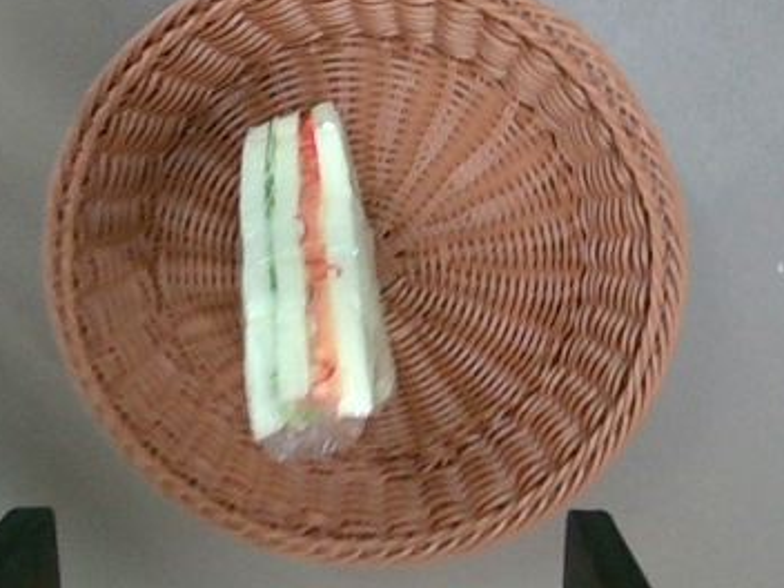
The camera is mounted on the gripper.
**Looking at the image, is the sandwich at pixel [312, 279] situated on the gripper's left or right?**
left

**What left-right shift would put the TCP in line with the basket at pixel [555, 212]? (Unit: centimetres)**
9.9 centimetres to the right

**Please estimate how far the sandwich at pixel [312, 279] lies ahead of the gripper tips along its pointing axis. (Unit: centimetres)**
19.3 centimetres

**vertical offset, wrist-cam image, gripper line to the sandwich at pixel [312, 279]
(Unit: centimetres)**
0.7 centimetres up

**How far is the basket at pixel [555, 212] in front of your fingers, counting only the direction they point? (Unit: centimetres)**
26.8 centimetres

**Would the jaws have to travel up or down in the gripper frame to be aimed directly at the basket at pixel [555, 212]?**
up

